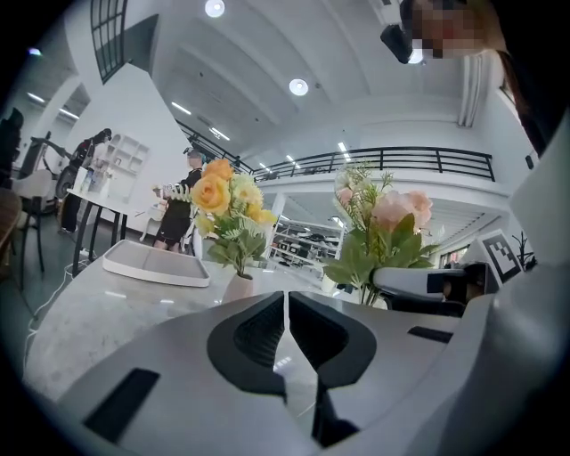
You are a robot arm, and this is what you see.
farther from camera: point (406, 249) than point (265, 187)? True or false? false
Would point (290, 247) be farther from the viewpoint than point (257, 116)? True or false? false
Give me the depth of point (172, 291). ~0.24 m
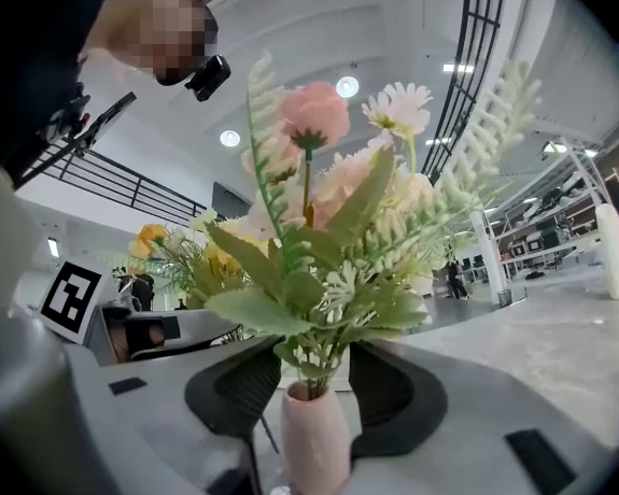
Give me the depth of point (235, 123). ~3.53 m
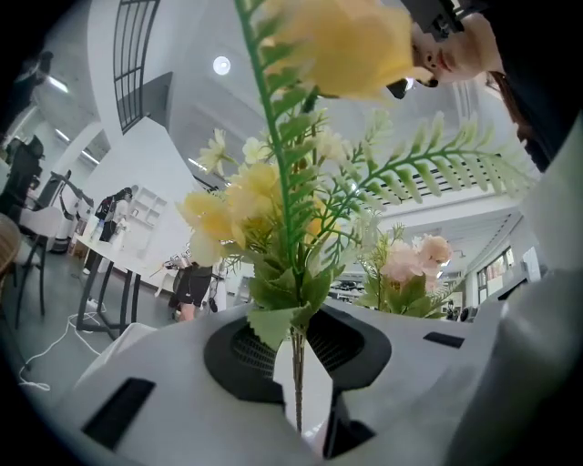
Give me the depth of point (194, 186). ~2.73 m
